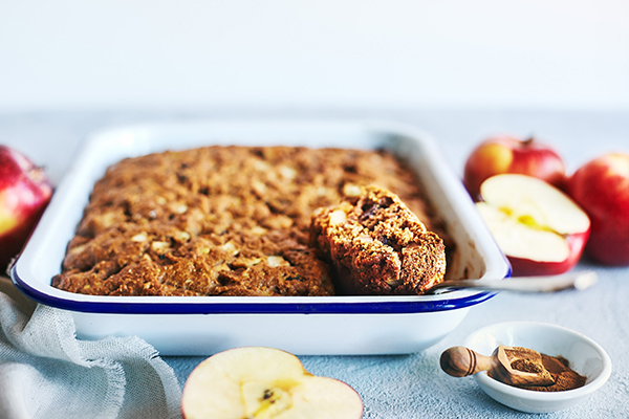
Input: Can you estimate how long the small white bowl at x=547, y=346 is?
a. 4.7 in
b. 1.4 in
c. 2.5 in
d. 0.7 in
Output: c
